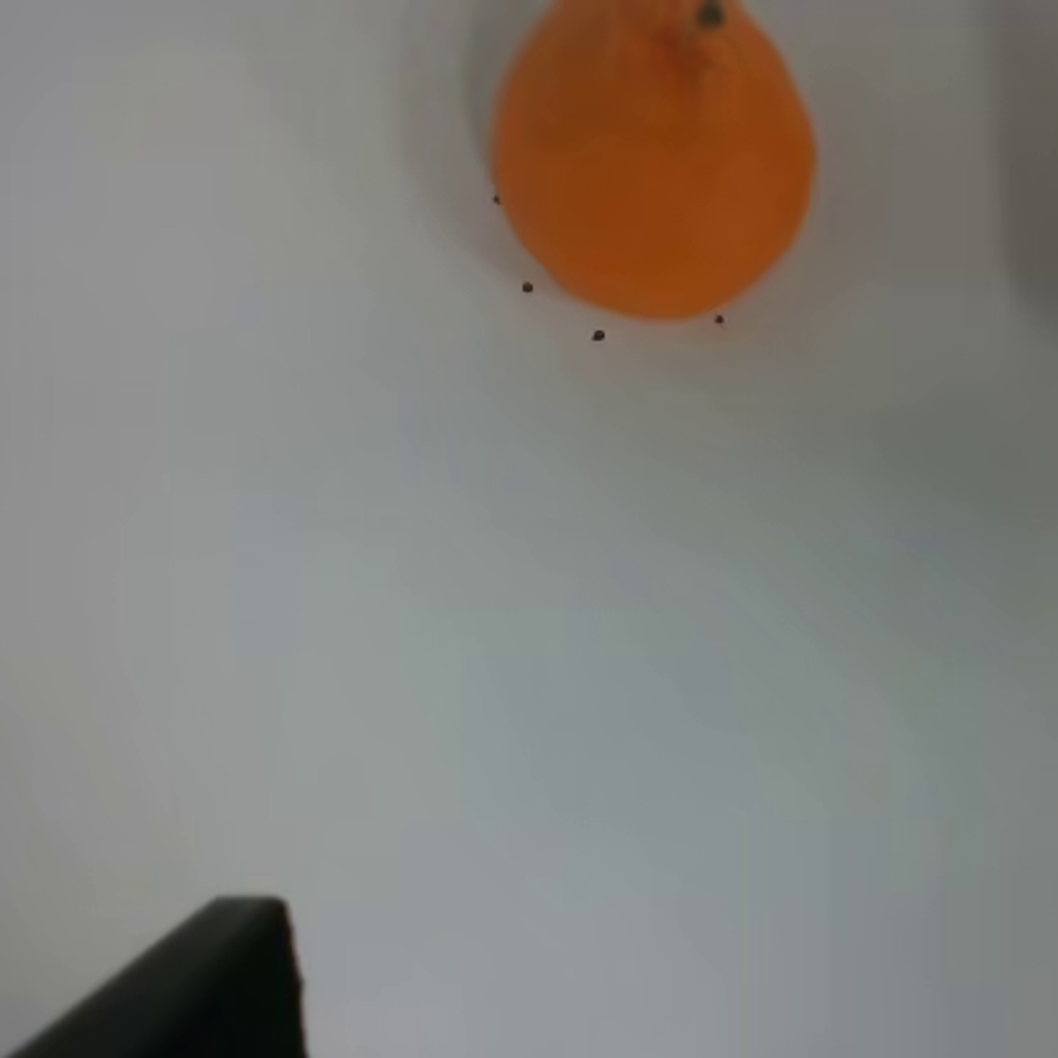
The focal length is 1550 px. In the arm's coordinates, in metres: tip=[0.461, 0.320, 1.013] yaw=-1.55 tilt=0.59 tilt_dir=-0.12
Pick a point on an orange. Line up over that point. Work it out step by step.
Orange: pixel (654, 160)
Spot straight below the gripper: (652, 933)
Error right in the image ≈ 0.000 m
Error up in the image ≈ 0.196 m
Image right, in the arm's axes = (cos(yaw), sin(yaw)) = (cos(-1.55), sin(-1.55)) = (0.021, -1.000)
Image up, in the arm's axes = (-sin(yaw), cos(yaw)) = (1.000, 0.021)
Move = error right × image right + error up × image up = 0.000 × (0.021, -1.000) + 0.196 × (1.000, 0.021) = (0.196, 0.004) m
Target = tip + move = (0.461, 0.320) + (0.196, 0.004) = (0.657, 0.324) m
Distance to move = √(0.196² + 0.004²) = 0.196 m
Lined up to begin with (within 0.02 m)? 0.196 ≥ 0.02, so no
